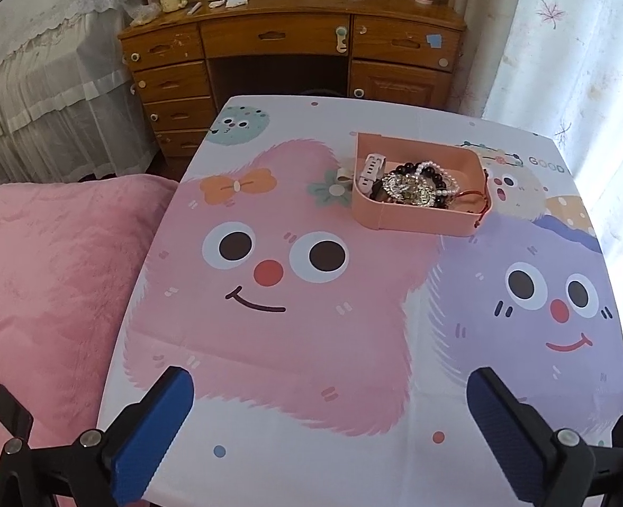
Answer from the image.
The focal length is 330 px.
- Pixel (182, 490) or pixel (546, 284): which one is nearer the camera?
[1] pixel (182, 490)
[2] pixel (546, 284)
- [1] pixel (182, 490)
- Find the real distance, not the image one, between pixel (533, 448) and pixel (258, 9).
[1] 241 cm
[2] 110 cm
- [2] 110 cm
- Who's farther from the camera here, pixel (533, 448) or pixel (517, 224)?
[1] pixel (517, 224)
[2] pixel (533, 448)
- [1] pixel (517, 224)
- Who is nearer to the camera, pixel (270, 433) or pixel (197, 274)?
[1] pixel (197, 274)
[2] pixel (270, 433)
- [2] pixel (270, 433)
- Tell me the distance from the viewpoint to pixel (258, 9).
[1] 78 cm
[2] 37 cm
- [1] 78 cm
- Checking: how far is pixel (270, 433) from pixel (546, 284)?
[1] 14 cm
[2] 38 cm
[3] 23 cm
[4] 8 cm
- [2] 38 cm
